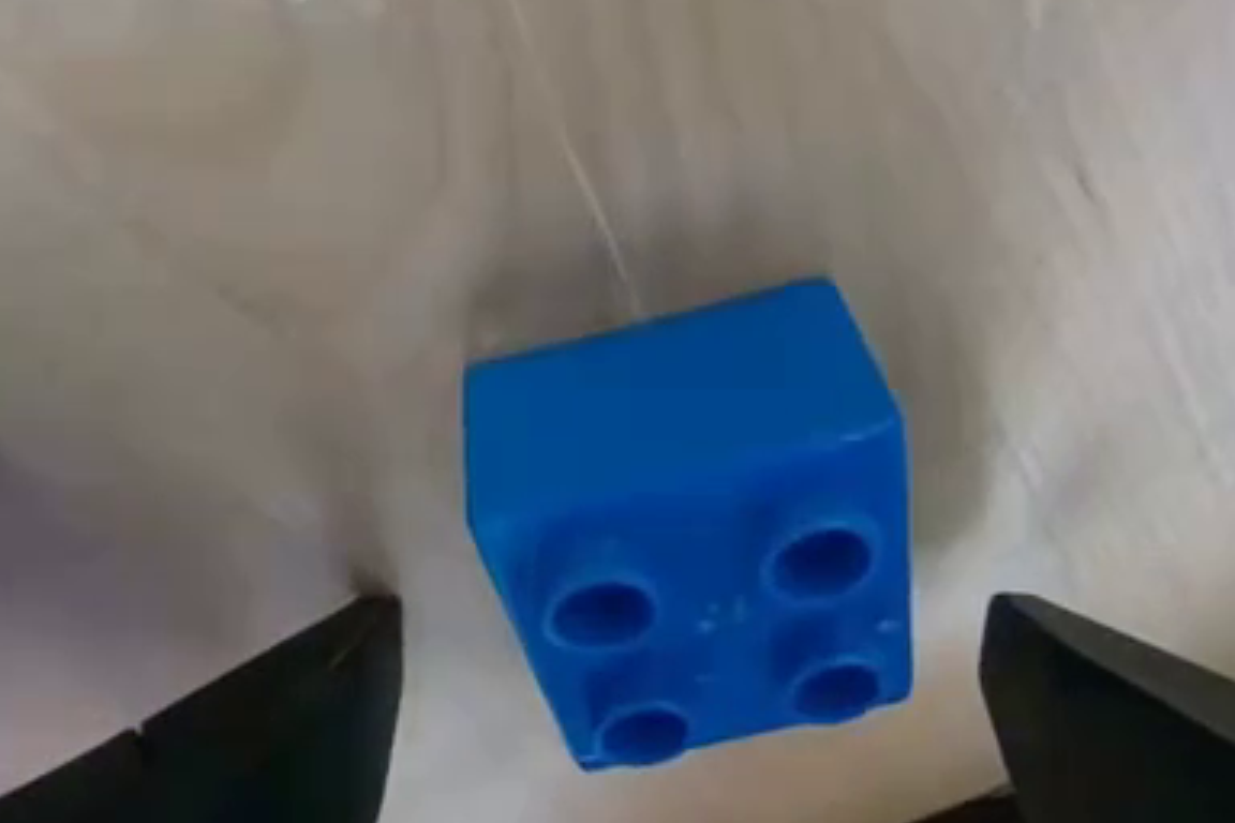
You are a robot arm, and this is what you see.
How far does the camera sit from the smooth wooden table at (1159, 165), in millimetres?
Relative to the camera, the smooth wooden table at (1159, 165) sits at a depth of 84mm.
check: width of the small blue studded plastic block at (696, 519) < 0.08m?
Yep.
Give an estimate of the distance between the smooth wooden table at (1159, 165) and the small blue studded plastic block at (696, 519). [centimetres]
The small blue studded plastic block at (696, 519) lies at a distance from the smooth wooden table at (1159, 165) of about 4.8cm.
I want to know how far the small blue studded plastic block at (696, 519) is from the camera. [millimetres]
The range from the camera to the small blue studded plastic block at (696, 519) is 79mm.
